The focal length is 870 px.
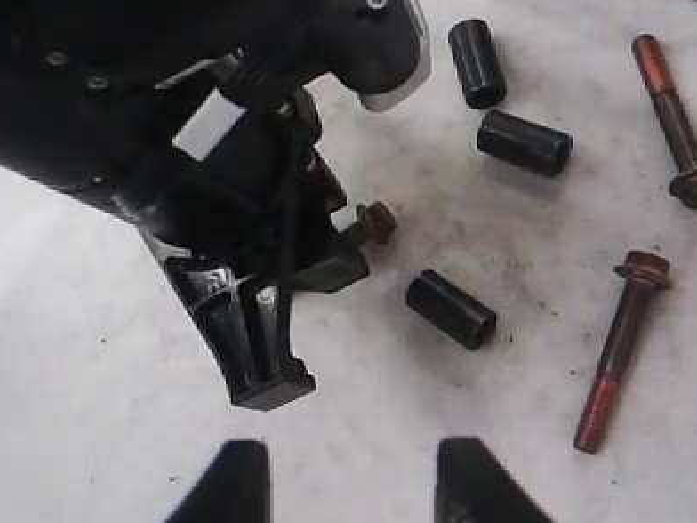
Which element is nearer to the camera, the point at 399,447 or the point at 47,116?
the point at 47,116

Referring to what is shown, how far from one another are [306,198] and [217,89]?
0.066 meters

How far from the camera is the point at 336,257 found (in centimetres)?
31.3

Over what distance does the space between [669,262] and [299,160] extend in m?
0.142

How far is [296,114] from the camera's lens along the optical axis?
26.2 centimetres

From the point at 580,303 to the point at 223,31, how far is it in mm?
189

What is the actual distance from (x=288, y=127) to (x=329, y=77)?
0.149 meters

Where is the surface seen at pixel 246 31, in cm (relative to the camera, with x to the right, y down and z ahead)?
(-2.4, -5.3, 20.1)

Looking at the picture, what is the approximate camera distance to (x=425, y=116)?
1.241 ft

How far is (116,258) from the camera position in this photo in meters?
0.428

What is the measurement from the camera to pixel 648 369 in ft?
1.031

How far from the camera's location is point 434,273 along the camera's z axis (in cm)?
34.5

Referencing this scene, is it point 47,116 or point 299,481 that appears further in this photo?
point 299,481

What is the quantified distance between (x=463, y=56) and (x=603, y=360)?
13.8 centimetres

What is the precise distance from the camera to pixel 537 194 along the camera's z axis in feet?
1.142

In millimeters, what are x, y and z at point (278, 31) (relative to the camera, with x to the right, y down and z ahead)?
(-17, -55, 206)

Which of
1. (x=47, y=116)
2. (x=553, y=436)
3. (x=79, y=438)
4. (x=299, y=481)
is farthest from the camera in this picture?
(x=79, y=438)

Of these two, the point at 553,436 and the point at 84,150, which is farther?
the point at 553,436

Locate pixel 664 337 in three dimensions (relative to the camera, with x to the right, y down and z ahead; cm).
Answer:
(11.4, 2.7, 31.5)

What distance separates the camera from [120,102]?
0.210m

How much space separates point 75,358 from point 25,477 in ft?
0.197

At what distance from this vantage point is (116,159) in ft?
0.733

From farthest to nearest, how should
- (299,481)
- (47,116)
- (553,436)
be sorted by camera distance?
(299,481)
(553,436)
(47,116)
